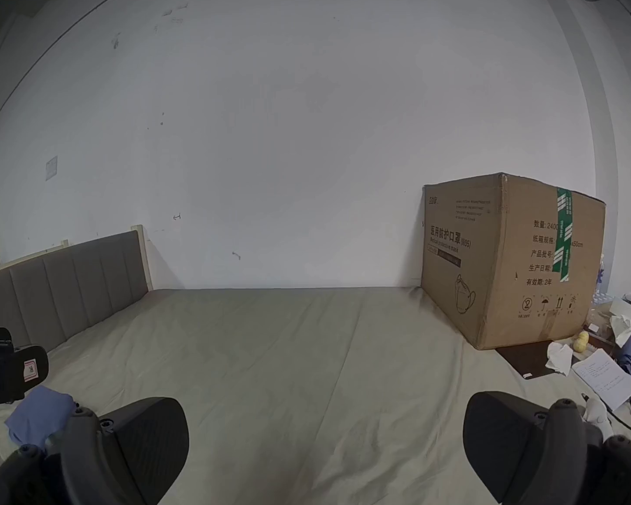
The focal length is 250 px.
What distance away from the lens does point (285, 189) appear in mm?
1146

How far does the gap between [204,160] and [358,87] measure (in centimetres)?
83.0

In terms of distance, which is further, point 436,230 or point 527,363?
point 436,230

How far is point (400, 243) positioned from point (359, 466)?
1013 millimetres

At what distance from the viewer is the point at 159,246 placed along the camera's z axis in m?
1.238

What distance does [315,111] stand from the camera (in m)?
1.064

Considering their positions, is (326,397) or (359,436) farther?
(326,397)

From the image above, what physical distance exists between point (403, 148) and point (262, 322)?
981 millimetres

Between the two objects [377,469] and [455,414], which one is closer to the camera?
[377,469]

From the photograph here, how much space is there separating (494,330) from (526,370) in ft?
0.502

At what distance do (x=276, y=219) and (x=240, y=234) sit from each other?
0.199 meters

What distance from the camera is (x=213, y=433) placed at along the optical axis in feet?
1.146

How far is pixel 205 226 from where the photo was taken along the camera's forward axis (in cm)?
120.2

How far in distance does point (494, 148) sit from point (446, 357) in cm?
111.9

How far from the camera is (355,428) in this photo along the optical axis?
0.365 metres

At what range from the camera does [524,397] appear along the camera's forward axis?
0.352 m

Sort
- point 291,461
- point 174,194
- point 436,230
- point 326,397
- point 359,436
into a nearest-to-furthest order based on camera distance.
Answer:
point 291,461 < point 359,436 < point 326,397 < point 436,230 < point 174,194

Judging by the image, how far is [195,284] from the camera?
4.149 feet

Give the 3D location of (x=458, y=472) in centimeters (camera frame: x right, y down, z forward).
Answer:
(22.4, 33.7, 23.6)

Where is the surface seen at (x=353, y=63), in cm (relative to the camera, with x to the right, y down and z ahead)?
(17.5, -93.9, 99.4)

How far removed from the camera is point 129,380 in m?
0.465

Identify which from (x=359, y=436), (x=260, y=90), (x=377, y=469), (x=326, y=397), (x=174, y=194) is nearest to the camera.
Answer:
(x=377, y=469)

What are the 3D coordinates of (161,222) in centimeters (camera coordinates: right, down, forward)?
(-85.5, -18.5, 121.2)
